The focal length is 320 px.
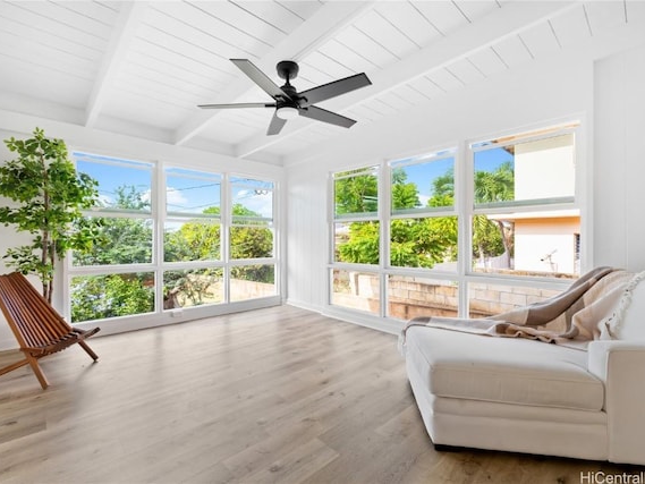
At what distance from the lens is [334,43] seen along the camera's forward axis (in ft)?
8.17

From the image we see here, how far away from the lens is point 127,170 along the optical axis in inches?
157

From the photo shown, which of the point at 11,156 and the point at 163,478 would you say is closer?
the point at 163,478

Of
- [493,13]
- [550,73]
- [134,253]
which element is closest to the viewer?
[493,13]

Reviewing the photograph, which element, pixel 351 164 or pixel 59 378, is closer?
pixel 59 378

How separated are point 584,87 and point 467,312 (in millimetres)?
2220

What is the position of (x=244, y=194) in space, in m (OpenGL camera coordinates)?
(-1.30, 0.78, -5.15)

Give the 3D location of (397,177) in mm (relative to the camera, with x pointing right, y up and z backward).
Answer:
(945, 823, -4060)

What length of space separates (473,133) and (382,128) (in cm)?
114

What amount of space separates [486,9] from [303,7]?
4.17 feet

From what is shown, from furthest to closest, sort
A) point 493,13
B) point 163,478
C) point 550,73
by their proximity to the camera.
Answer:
point 550,73
point 493,13
point 163,478

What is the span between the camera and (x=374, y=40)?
248 cm

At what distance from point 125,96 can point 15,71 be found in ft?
2.84

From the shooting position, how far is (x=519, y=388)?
5.40 ft

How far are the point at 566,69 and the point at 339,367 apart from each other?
10.5 feet

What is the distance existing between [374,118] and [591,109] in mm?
2091

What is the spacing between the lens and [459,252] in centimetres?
344

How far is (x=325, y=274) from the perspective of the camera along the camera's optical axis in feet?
16.0

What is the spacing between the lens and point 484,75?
3.09m

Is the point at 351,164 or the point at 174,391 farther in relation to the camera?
the point at 351,164

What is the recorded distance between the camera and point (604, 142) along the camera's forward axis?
8.51 feet

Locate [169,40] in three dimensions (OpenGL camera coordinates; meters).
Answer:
(-1.19, 1.57, -2.41)

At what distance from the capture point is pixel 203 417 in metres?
1.99
